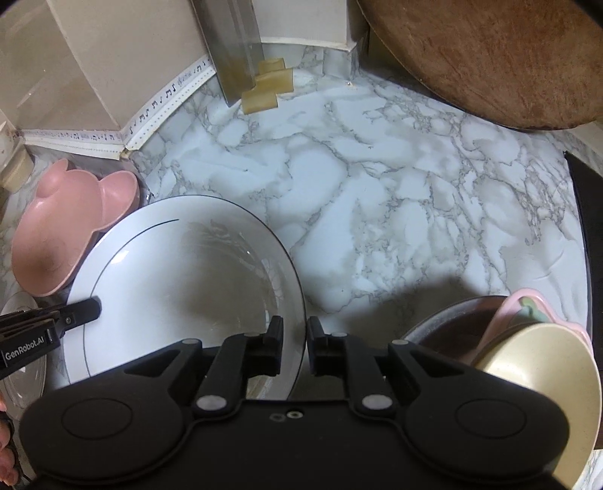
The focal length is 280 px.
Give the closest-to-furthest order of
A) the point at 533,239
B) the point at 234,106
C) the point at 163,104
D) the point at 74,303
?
the point at 74,303
the point at 533,239
the point at 163,104
the point at 234,106

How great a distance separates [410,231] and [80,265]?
0.30 metres

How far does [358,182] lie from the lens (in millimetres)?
250

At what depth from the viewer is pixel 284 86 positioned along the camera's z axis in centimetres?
31.2

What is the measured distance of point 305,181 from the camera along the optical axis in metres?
0.25

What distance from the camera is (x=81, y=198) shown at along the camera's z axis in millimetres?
261

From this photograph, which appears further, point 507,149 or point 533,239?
point 507,149

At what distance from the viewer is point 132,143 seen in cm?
22.4

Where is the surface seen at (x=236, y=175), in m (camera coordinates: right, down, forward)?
(-0.059, -0.079, 0.265)

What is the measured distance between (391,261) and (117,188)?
0.899 feet

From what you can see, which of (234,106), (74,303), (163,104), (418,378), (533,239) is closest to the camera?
(418,378)

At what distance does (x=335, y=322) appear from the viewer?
19.8 cm

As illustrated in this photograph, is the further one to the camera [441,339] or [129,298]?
[129,298]

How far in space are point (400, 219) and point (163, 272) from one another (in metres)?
0.20

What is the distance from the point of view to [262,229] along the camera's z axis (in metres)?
0.18

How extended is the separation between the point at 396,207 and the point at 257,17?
1.038ft

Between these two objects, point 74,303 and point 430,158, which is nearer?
point 74,303

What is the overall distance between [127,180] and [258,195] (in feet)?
0.46

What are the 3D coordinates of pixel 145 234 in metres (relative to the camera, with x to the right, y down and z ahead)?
(-0.123, -0.018, 0.205)

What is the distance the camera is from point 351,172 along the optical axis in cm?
25.5

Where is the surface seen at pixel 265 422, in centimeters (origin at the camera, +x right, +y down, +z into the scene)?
(-0.6, 3.5, 5.1)

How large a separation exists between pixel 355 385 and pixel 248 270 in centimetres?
13.4

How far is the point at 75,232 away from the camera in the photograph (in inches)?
9.92
